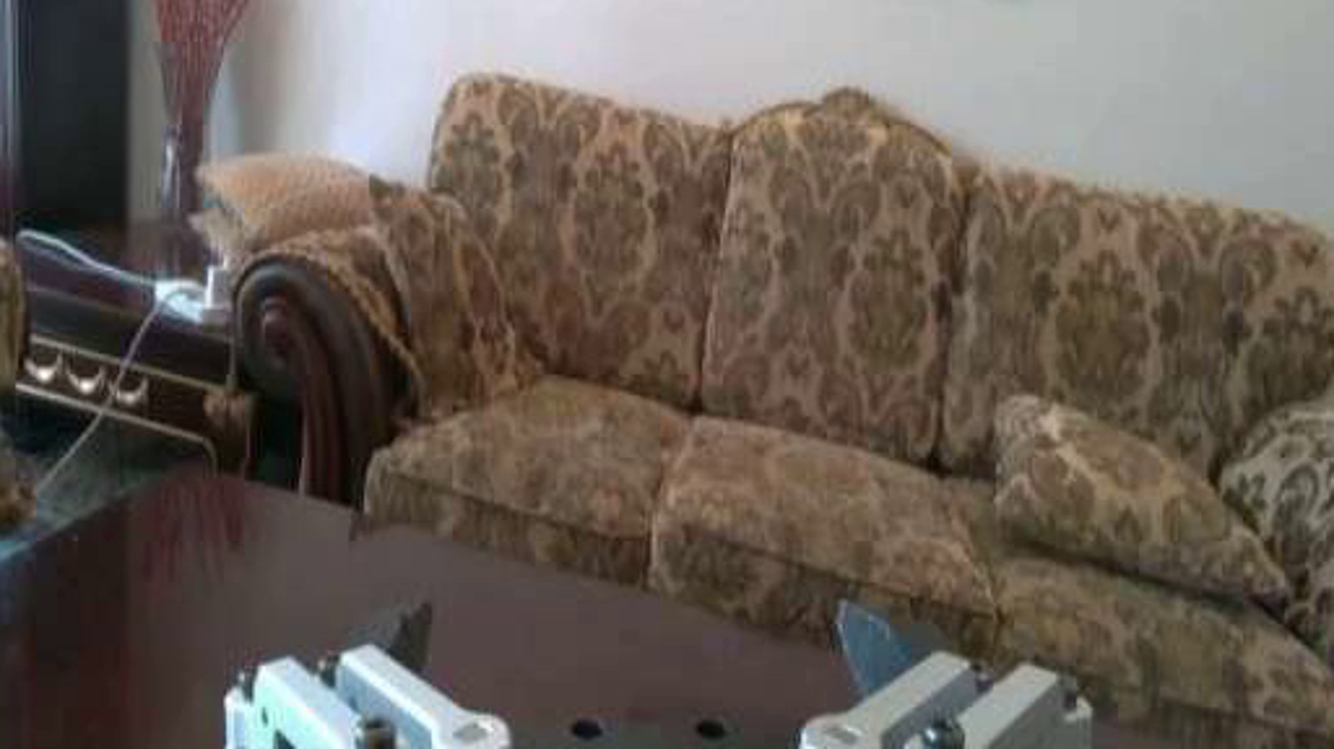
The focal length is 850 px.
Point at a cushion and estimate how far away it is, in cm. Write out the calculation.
Pixel: (846, 201)
Edges: (717, 257), (950, 284)
Size in pixels = sqrt((950 - 717)^2 + (284 - 257)^2) = 235 px
True size ≈ 52.5 cm
Depth = focal length * true size / size in pixels = 850 * 52.5 / 235 = 189.9 cm
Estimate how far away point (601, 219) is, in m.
2.058
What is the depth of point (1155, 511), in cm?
145.1
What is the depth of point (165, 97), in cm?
243.2
